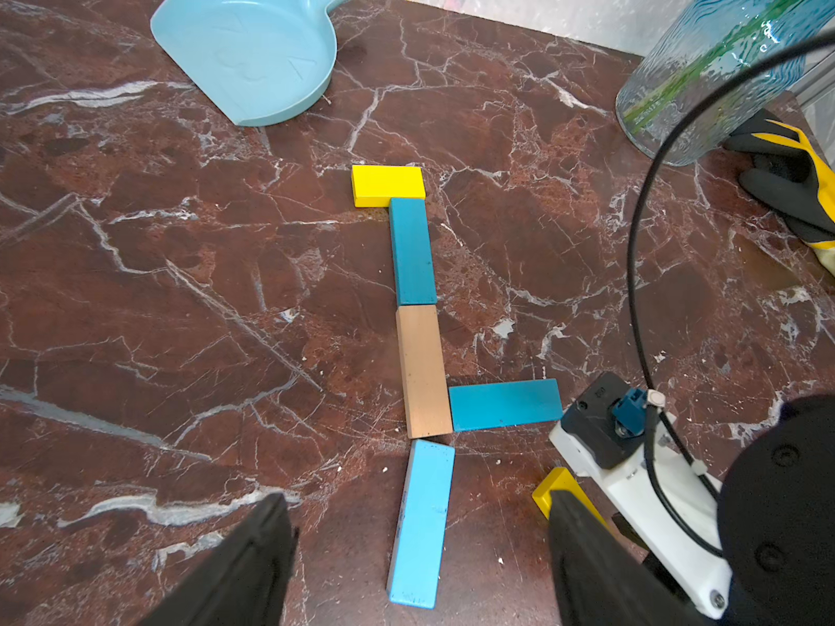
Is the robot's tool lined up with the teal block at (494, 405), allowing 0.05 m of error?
No
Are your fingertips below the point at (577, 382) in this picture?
Yes
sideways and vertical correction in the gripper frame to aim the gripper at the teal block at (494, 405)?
0.057 m to the right, then 0.088 m down
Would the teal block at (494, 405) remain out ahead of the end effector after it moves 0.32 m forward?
No
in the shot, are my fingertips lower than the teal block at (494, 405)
Yes
